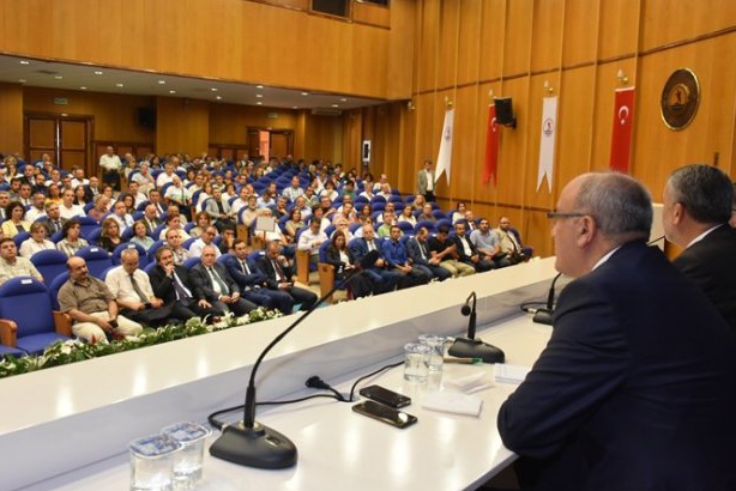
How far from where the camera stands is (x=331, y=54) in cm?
1420

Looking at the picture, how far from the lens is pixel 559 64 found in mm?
11242

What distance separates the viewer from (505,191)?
1262 centimetres

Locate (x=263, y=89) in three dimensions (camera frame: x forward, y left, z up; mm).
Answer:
(14427, 2469, 3682)

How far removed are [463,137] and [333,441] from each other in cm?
1251

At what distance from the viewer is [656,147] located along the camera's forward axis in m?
9.20

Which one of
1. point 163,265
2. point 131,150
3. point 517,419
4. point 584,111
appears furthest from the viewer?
point 131,150

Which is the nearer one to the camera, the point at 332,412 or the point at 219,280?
the point at 332,412

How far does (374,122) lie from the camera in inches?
678

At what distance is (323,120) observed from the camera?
71.4 ft

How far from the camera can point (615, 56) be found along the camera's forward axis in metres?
10.1

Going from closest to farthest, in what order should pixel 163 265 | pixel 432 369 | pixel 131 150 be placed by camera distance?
1. pixel 432 369
2. pixel 163 265
3. pixel 131 150

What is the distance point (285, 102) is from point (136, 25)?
669 cm

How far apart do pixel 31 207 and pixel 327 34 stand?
815 centimetres

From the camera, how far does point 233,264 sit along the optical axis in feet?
21.9

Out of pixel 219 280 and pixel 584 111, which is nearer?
pixel 219 280

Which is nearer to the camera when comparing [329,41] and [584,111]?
[584,111]

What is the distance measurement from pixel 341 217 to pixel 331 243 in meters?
1.53

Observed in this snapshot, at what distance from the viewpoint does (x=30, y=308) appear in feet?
15.9

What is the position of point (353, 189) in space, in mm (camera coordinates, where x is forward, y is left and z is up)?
(14052, 344, 1273)

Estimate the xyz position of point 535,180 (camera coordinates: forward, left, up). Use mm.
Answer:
(11900, -3203, 1255)

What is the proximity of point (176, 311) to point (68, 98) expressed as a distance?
47.1 feet

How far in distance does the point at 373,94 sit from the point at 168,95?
6.31 metres
